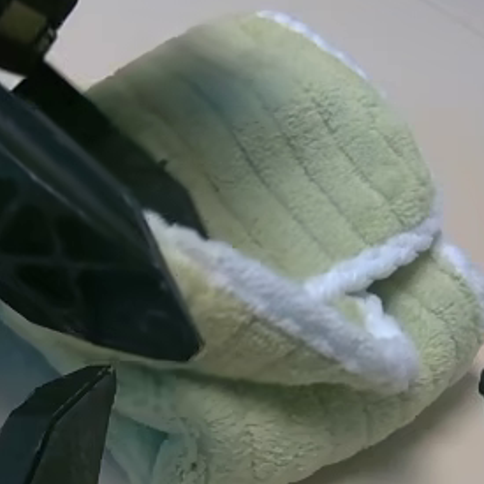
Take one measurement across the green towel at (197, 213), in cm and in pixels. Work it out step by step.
Actual size ≈ 12.1 cm
Endpoints: (103, 82), (365, 446)
Size in pixels = √((365 - 103)² + (446 - 82)²) = 448 px
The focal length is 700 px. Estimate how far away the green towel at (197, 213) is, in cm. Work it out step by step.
Distance = focal length · actual size / size in pixels = 700 · 12.1 / 448 = 18.9 cm
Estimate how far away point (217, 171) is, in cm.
18.3
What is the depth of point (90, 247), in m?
0.132
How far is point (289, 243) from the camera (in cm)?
18.2
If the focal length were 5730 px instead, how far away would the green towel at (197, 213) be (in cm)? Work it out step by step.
Distance = focal length · actual size / size in pixels = 5730 · 12.1 / 448 = 154.8 cm
